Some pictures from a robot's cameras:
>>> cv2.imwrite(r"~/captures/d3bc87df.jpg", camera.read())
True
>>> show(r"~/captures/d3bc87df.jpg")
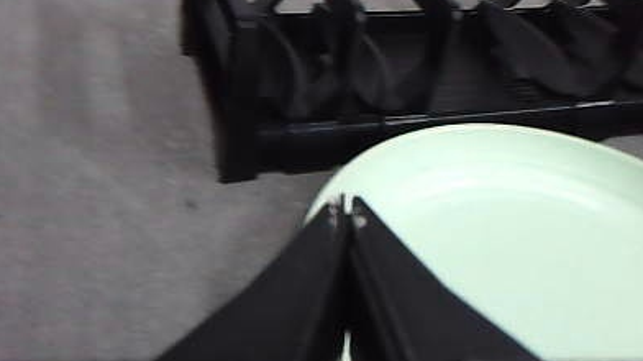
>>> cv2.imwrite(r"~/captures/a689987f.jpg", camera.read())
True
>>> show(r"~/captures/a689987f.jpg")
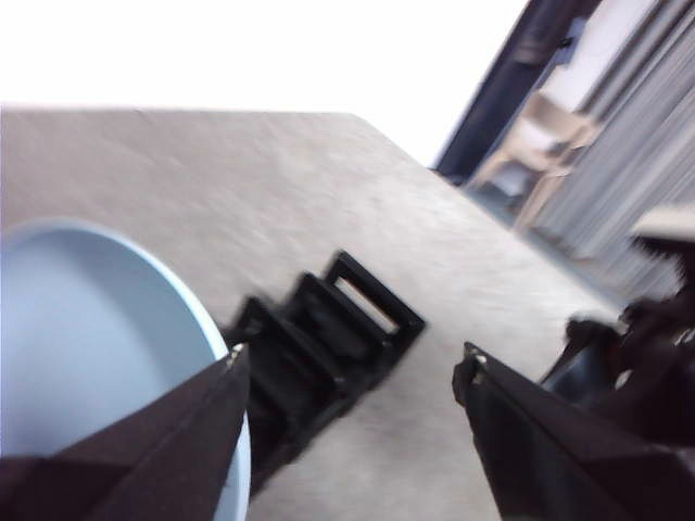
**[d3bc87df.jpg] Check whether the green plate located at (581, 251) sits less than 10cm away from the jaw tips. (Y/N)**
N.

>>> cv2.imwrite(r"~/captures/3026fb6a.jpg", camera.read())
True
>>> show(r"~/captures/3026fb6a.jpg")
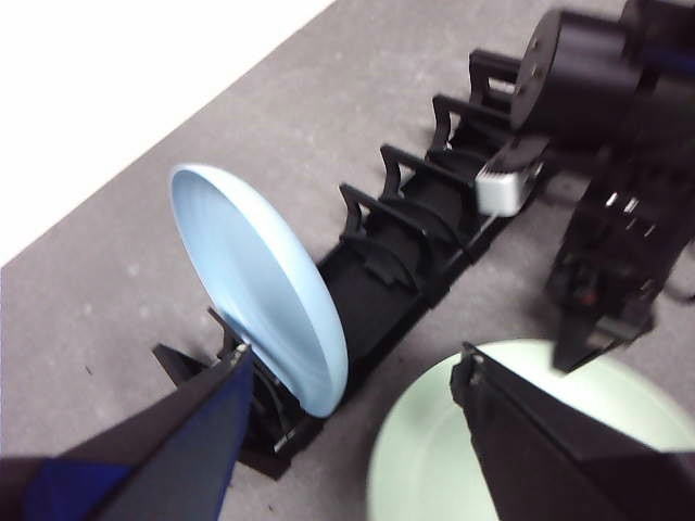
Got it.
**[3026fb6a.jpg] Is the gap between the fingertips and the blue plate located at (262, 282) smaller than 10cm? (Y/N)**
N.

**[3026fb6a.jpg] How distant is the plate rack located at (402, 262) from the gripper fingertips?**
30.2cm.

